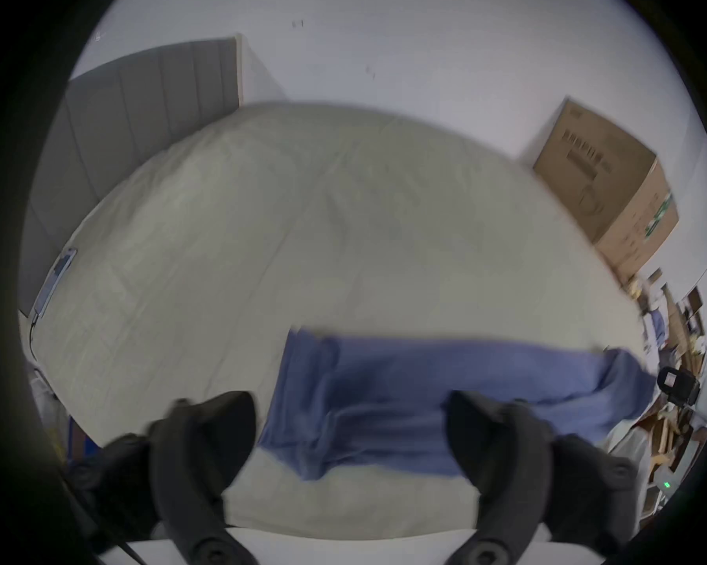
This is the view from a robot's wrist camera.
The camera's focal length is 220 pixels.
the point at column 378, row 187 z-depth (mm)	354
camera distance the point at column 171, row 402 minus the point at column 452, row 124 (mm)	-664
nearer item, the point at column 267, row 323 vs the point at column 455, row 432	point at column 455, row 432
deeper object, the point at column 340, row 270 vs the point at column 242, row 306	point at column 340, row 270
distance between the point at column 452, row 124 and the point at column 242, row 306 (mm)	1116
